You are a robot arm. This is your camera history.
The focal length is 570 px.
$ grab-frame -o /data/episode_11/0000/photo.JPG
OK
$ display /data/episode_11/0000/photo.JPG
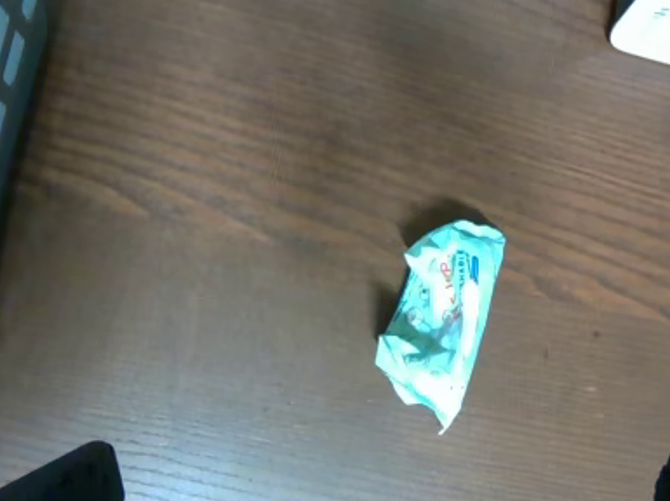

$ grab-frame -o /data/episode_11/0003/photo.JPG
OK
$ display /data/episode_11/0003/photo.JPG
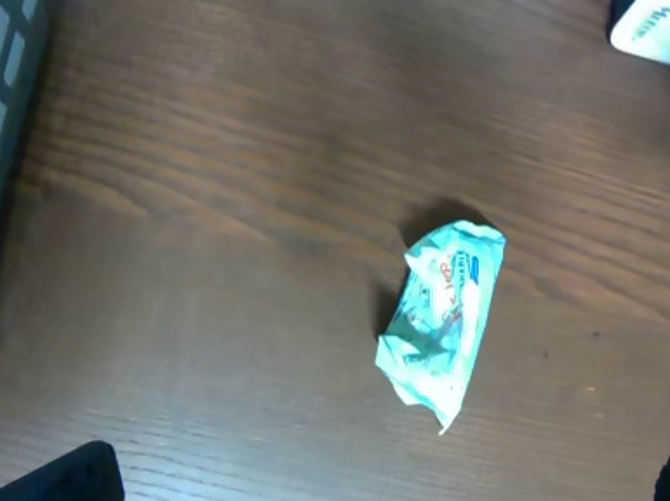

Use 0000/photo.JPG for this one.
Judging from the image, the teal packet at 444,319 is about 4.4 inches long.
